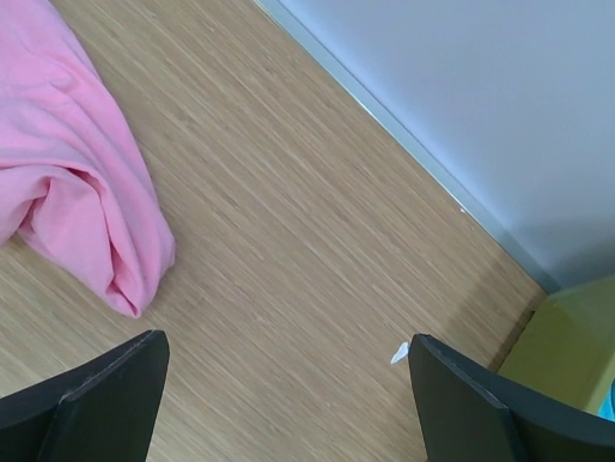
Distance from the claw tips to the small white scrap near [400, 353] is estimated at 34.8 centimetres.
